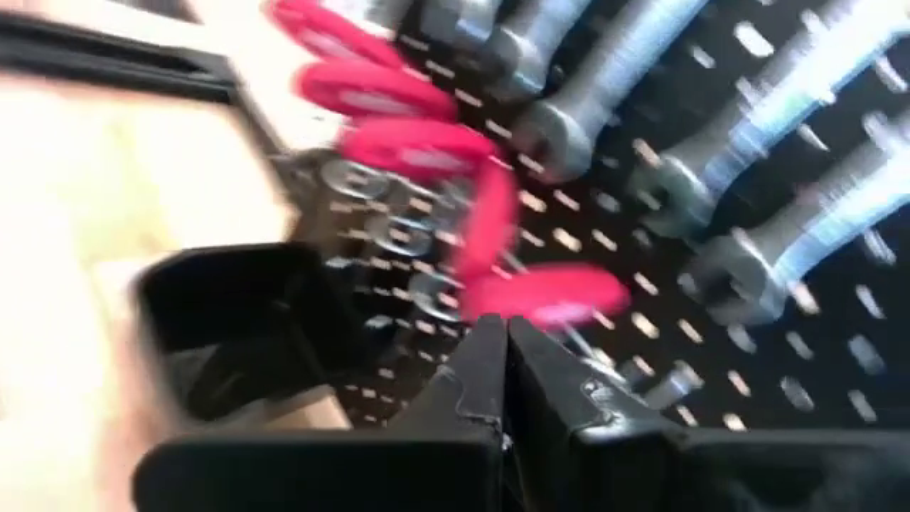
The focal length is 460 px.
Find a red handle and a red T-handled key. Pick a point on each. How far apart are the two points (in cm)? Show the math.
Red handle: at (356, 87), depth ~ 19.9 cm
Red T-handled key: at (317, 27), depth ~ 22.1 cm
Difference in the image plane ~ 4.4 cm
Depth difference = 22.1 - 19.9 = 2.2 cm
Straight-line distance = sqrt(difference in the image plane**2 + depth difference**2) = sqrt(4.4**2 + 2.2**2) = 4.9 cm
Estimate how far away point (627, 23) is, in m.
0.18
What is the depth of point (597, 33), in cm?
18.9
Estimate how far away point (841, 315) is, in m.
0.15
